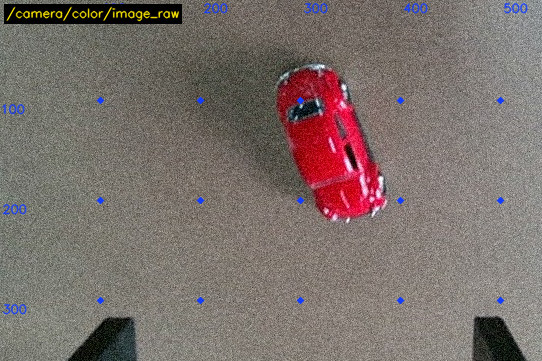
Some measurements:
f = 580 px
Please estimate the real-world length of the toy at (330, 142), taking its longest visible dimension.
The true length of the toy at (330, 142), not its pixel size, is 0.106 meters.
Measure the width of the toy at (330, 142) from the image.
Side to side, the width of the toy at (330, 142) is about 0.046 meters.
